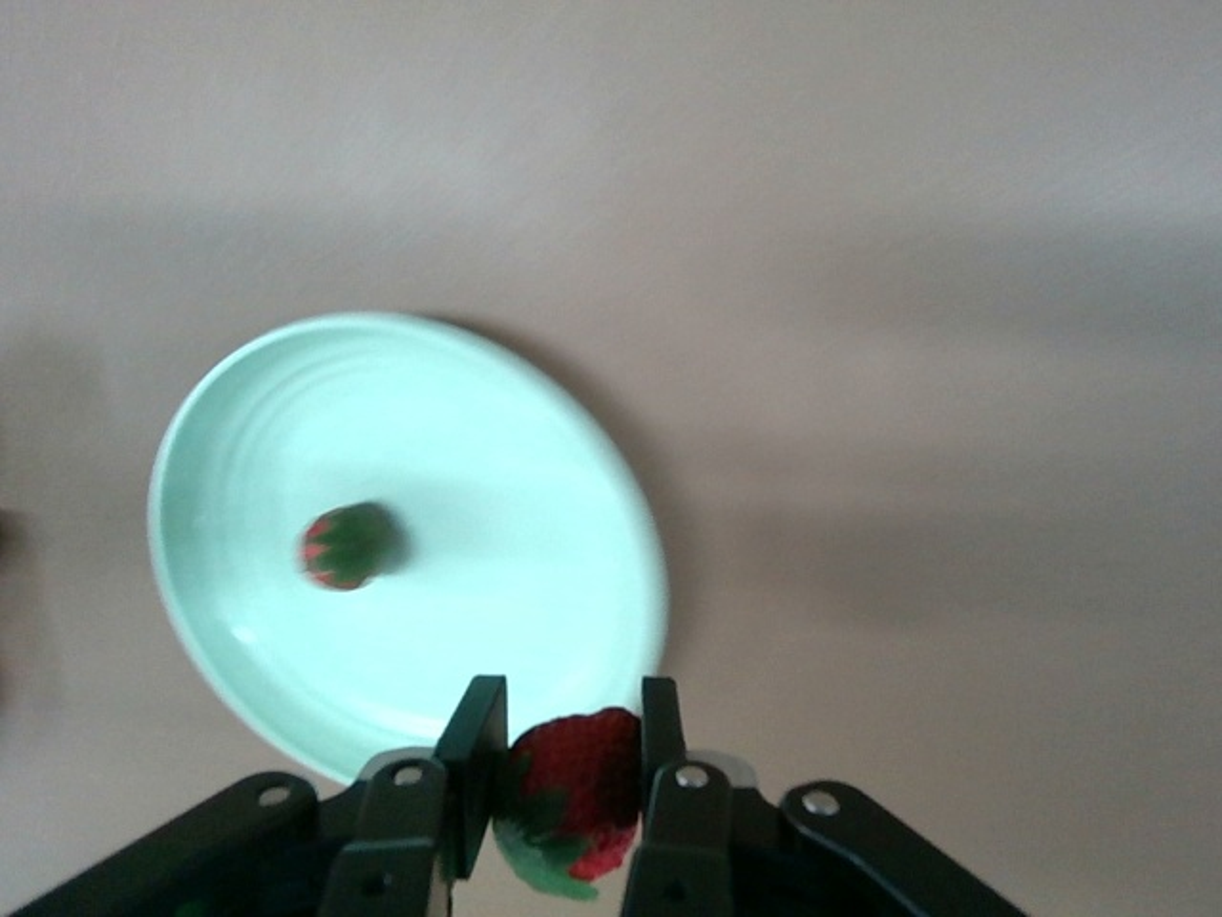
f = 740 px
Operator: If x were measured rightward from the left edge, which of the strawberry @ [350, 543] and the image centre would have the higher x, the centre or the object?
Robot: the centre
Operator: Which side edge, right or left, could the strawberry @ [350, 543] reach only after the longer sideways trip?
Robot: right
